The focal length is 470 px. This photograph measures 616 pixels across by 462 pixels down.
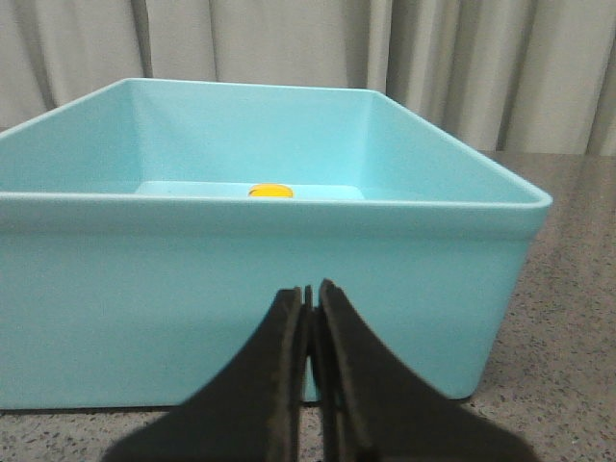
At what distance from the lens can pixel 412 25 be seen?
654 mm

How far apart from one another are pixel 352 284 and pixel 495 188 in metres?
0.09

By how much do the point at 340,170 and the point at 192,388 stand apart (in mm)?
316

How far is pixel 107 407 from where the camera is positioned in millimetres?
205

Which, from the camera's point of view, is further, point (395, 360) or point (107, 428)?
point (107, 428)

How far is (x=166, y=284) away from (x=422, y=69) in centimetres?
57.6

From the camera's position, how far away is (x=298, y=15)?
0.61 meters

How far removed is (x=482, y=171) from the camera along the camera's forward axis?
0.23 metres

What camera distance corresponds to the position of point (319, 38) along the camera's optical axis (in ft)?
2.05

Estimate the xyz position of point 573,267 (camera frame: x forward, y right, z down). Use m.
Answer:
(0.350, 0.195, 0.042)

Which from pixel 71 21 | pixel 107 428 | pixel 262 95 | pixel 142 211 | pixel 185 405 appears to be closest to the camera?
pixel 185 405

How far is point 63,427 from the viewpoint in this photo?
19.4 cm

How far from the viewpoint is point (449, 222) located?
6.88 inches

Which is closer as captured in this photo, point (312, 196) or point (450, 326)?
point (450, 326)

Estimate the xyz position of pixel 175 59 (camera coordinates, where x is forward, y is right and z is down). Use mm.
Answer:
(613, -172, -194)

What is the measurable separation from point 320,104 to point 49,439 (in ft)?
1.15

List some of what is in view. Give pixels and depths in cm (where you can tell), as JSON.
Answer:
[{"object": "yellow beetle", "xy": [270, 191]}, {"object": "blue box", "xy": [261, 289], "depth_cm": 18.1}]

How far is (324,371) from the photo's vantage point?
10.0 centimetres
